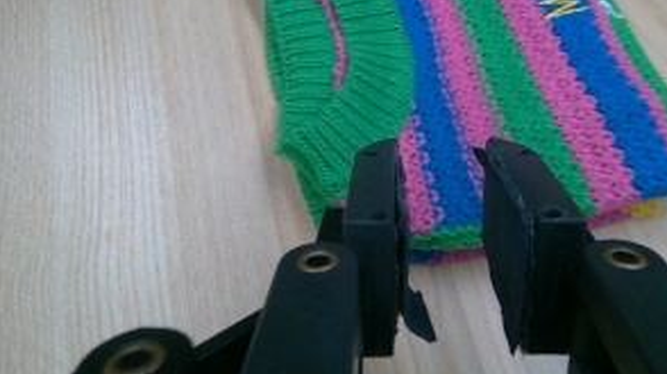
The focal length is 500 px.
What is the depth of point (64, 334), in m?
0.130
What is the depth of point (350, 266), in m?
0.069
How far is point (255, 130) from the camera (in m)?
0.166
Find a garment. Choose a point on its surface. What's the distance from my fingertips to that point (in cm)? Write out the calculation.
Where the fingertips would meet: pixel (442, 173), depth ~ 11.2 cm
Garment: pixel (452, 39), depth ~ 17.6 cm
Forward = object depth - fingertip depth = 17.6 - 11.2 = 6.4 cm
Right of the fingertips ~ 0.9 cm
Down from the fingertips ~ -4.4 cm
Straight-line distance = sqrt(forward**2 + right**2 + down**2) = sqrt(6.4**2 + 0.9**2 + (-4.4)**2) = 7.8 cm
